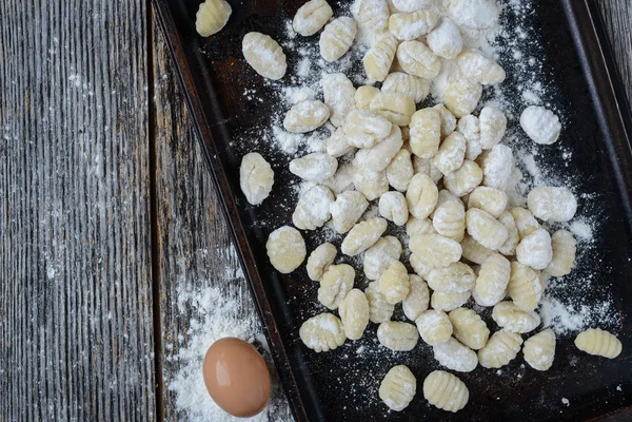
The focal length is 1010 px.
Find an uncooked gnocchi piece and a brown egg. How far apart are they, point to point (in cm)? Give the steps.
Uncooked gnocchi piece: pixel (436, 249), depth ≈ 67.4 cm
Brown egg: pixel (236, 377), depth ≈ 69.3 cm
Gap across the image ≈ 16.2 cm
Depth gap = 69.3 − 67.4 = 1.9 cm
Straight-line distance = √(gap across the image² + depth gap²) = √(16.2² + 1.9²) = 16.3 cm
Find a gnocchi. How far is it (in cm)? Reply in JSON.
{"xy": [255, 177], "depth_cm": 69.0}
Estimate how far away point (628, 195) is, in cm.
70.3
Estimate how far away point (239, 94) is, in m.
0.708
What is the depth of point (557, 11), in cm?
70.3
